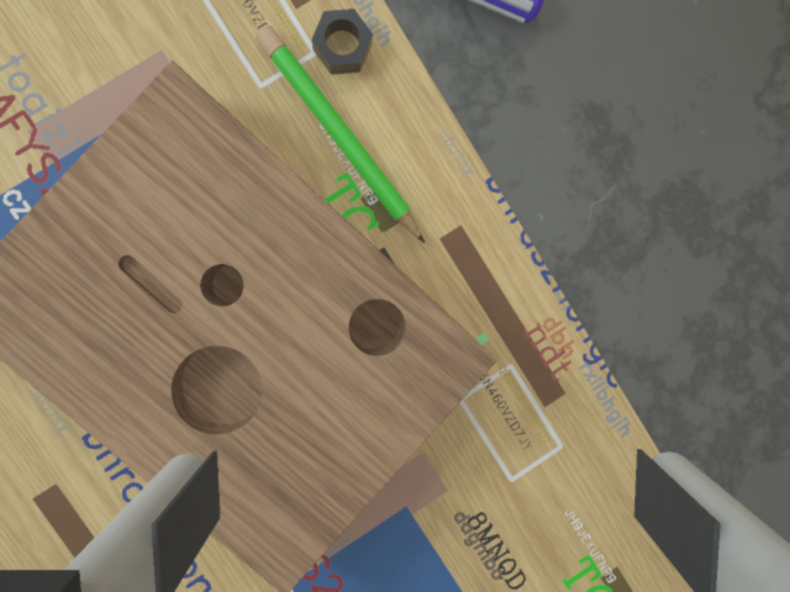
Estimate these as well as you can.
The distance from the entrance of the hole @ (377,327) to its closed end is 2.5 centimetres.
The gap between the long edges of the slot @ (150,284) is 0.7 centimetres.
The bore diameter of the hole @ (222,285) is 1.8 centimetres.
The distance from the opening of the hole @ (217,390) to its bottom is 1.7 centimetres.
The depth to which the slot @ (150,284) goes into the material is 0.5 centimetres.
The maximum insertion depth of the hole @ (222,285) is 2.3 centimetres.
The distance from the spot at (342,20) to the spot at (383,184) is 8.0 centimetres.
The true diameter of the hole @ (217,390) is 3.7 centimetres.
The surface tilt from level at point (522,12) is 67 deg.
